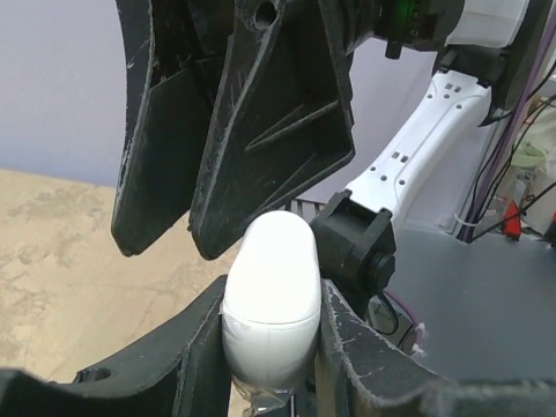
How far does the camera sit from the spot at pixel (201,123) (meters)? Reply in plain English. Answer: About 0.192 meters from the camera.
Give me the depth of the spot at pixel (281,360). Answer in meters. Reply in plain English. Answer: Depth: 0.101 meters.
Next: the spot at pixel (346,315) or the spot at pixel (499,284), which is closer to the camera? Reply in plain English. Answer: That would be the spot at pixel (346,315).
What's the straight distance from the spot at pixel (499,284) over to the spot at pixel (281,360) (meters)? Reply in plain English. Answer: The distance is about 0.635 meters.
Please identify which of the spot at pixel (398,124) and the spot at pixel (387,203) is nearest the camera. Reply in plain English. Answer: The spot at pixel (387,203) is closest.
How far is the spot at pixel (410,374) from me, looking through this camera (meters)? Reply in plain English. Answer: The spot at pixel (410,374) sits about 0.072 meters away.
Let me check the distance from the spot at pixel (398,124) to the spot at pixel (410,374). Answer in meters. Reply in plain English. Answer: Somewhere around 0.664 meters.
